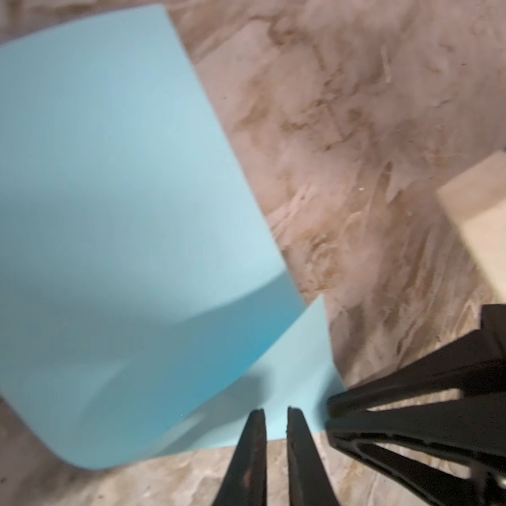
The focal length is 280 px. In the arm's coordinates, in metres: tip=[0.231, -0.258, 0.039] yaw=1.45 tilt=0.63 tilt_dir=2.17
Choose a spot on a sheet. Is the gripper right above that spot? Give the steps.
Sheet: at (76, 197)
Spot straight below the gripper: (238, 388)
Error right in the image ≈ -0.054 m
Error up in the image ≈ 0.072 m
Image right, in the arm's axes = (cos(yaw), sin(yaw)) = (cos(1.45), sin(1.45)) = (0.121, 0.993)
Image up, in the arm's axes = (-sin(yaw), cos(yaw)) = (-0.993, 0.121)
Move = error right × image right + error up × image up = -0.054 × (0.121, 0.993) + 0.072 × (-0.993, 0.121) = (-0.078, -0.045) m
Goal = tip + move = (0.231, -0.258) + (-0.078, -0.045) = (0.153, -0.303) m
Length of the move = √((-0.078)² + (-0.045)²) = 0.090 m
Lined up (within 0.02 m)? 0.090 ≥ 0.02, so no
